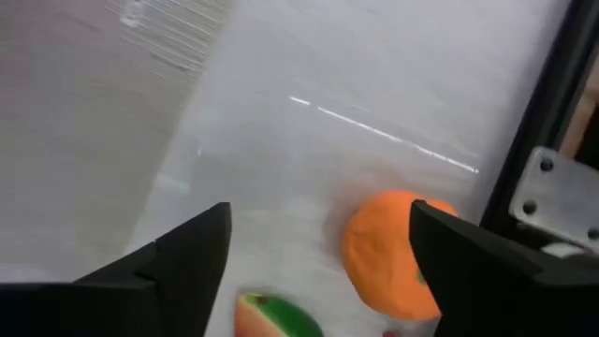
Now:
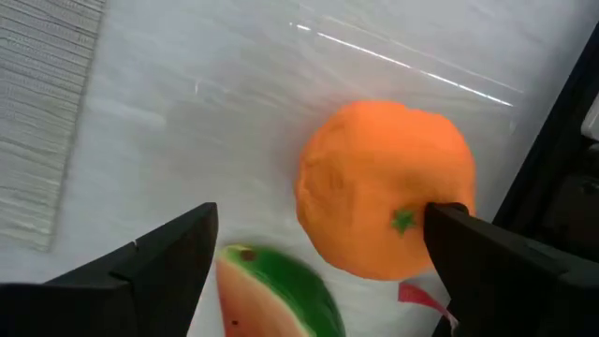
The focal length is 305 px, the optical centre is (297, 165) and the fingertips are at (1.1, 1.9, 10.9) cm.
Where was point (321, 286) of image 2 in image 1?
[318, 331]
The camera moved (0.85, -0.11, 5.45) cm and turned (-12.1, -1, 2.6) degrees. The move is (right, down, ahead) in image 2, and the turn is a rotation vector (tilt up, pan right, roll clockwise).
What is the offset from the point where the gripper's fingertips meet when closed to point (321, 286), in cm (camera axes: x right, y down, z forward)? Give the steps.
In image 1: (318, 331)
Lens distortion: small
Corrected for the turn = (318, 331) rotated by (12.1, 1, -2.6) degrees = (327, 254)
Parallax in y = 254 - 286 = -32 px
Pixels from centre = 254 - 165 = 89 px
Depth = (focal length * move down - pixels from centre * move ahead) / parallax = (305 * (-0.11) - 89 * 5.45) / (-32) = (-33.55 - 485.05) / (-32) = -518.6 / (-32) = 16.2 cm
Right of the camera = (x - centre x) * depth / focal length = (321 - 297) * 16.2 / 305 = 1.3 cm
Down from the camera = (y - centre y) * depth / focal length = (286 - 165) * 16.2 / 305 = 6.4 cm
Offset = (right, down, depth) - fingertips = (1.3, 6.4, 16.2) - (1.1, 1.9, 10.9) = (0.2, 4.5, 5.3) cm
Between the fingers? no
